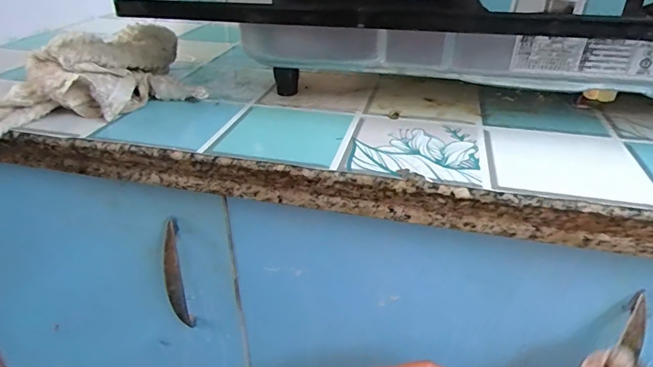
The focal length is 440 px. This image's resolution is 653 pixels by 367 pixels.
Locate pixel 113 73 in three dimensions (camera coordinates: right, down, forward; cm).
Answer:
(-19.0, -9.8, 38.9)

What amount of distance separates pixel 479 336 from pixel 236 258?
23.2cm

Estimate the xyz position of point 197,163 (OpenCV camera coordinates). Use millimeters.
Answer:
(-94, -14, 319)

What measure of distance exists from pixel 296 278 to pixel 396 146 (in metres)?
0.16

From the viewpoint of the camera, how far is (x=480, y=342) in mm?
400

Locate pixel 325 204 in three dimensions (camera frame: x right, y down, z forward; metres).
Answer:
(-0.001, 0.015, 0.318)

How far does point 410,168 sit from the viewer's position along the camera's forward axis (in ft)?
0.98

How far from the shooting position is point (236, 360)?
502 mm

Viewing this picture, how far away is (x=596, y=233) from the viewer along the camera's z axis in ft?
0.91

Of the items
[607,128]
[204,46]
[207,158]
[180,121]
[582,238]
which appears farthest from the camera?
[204,46]

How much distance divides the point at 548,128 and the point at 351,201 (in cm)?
17.9

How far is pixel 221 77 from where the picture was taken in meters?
0.46

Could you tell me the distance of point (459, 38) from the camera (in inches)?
13.11

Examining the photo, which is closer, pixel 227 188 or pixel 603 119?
pixel 227 188

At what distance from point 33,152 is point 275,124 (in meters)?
0.20

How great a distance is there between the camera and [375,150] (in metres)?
0.32

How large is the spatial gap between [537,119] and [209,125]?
28.3 centimetres

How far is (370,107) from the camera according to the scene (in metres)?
0.39

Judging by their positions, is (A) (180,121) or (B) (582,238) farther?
(A) (180,121)

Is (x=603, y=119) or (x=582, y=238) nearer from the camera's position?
(x=582, y=238)

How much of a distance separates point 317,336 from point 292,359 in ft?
0.16

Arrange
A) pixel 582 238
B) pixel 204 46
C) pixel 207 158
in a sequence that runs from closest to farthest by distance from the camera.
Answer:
1. pixel 582 238
2. pixel 207 158
3. pixel 204 46

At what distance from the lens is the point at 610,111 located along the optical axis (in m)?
0.38
